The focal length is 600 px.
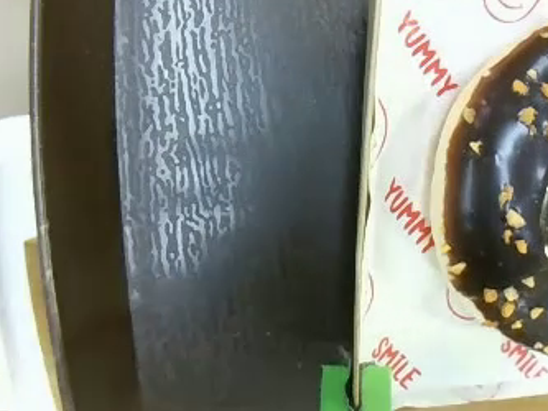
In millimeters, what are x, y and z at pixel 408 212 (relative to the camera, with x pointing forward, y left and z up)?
(170, -39, -2)

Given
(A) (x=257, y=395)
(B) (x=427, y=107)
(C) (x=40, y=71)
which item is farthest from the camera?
(A) (x=257, y=395)

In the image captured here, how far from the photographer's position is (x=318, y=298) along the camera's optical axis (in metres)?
0.182

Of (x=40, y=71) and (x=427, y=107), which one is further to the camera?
(x=427, y=107)

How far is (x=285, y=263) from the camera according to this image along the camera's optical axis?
180mm

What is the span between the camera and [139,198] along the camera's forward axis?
17.1 centimetres

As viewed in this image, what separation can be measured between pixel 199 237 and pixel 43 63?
0.225 ft

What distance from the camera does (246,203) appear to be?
176mm

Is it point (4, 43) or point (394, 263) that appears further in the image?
point (4, 43)

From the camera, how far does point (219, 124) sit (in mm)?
172

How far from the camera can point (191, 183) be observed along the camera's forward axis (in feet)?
0.568

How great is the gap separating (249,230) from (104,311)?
0.049m

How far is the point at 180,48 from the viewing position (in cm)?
16.8

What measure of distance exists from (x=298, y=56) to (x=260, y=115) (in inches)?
0.81

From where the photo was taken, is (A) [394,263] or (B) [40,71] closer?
(B) [40,71]

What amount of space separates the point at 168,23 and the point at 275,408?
124 millimetres

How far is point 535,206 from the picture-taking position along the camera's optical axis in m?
0.135

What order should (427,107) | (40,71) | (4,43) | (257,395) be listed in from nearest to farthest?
(40,71) < (427,107) < (257,395) < (4,43)

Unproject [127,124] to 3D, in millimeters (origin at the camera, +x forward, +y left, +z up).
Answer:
(168, 42, 24)

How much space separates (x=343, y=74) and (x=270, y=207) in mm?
45

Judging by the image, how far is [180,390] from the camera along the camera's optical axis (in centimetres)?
17.9

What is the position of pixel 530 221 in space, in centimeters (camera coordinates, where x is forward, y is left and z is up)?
(13.6, -6.2, -0.3)

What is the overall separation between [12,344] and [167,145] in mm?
250
